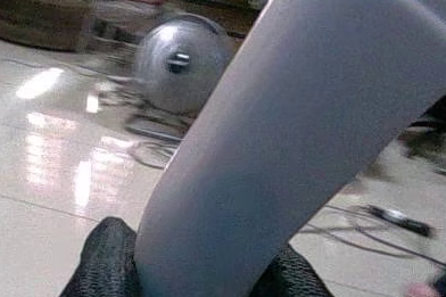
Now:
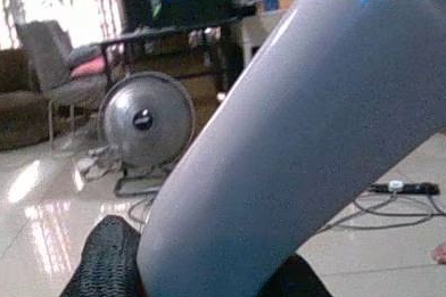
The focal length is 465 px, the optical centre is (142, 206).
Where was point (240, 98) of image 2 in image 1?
on the gripper
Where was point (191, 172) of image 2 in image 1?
moved
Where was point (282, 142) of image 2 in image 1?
moved
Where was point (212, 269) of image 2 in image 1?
moved
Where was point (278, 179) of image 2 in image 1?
moved
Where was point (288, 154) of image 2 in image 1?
moved
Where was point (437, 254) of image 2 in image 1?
[410, 291]
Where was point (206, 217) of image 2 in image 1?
moved
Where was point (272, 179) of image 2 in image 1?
moved
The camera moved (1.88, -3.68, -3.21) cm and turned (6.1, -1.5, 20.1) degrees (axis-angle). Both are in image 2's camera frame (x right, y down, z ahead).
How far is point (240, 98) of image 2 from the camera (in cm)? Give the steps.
Same point in image 1: it moves with the camera, so can't triangulate
Depth by eye ≈ 6.9 cm
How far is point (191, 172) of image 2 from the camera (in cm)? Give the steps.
Same point in image 1: it moved, so can't triangulate
Depth by eye ≈ 7.2 cm
